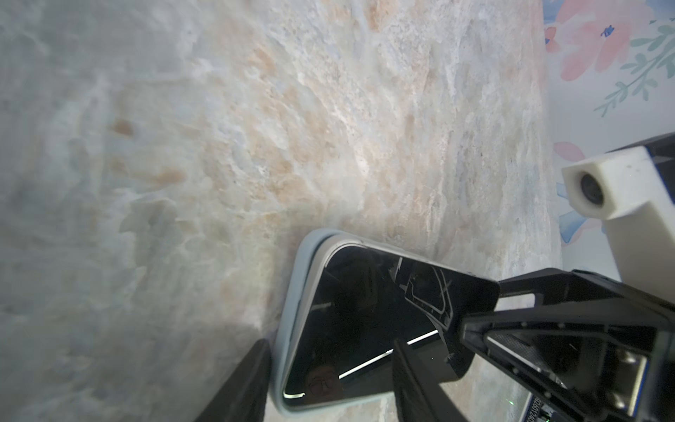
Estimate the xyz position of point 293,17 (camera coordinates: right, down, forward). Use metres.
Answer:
(-0.017, -0.083, 0.105)

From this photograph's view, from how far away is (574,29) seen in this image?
0.37m

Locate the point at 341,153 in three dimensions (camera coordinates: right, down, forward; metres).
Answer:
(0.006, -0.030, 0.122)

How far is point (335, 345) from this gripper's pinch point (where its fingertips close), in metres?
0.007

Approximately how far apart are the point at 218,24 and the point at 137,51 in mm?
30

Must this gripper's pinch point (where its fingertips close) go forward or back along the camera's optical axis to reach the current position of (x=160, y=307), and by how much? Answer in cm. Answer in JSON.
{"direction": "back", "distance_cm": 1.7}

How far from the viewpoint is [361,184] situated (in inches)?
5.14

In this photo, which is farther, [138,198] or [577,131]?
[577,131]

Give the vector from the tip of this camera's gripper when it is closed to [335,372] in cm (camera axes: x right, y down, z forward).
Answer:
(0.3, 1.3, 0.9)

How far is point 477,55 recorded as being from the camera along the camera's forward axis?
8.45 inches

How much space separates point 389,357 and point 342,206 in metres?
0.07

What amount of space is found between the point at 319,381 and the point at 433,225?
12.4 centimetres

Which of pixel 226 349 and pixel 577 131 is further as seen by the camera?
pixel 577 131

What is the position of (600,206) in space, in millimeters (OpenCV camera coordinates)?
(161, -5, 140)

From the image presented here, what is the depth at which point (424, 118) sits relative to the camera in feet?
0.54

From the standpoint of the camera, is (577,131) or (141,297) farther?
(577,131)

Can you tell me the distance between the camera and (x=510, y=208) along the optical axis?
269 mm

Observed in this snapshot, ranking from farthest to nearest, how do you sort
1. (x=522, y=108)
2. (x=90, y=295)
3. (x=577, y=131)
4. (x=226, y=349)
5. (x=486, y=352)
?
(x=577, y=131), (x=522, y=108), (x=486, y=352), (x=226, y=349), (x=90, y=295)

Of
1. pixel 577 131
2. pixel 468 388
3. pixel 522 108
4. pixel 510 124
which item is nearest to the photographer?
pixel 468 388

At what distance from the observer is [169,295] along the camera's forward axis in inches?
3.10

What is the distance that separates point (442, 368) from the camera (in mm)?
144

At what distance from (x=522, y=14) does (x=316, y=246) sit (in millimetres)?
387

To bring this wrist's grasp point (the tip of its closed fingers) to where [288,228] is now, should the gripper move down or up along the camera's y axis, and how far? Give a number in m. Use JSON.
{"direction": "up", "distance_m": 0.046}

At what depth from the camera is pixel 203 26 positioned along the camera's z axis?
0.08 metres

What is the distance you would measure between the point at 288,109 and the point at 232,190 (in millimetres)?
42

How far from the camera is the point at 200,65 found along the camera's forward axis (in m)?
0.08

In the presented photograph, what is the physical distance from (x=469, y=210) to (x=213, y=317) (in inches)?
8.19
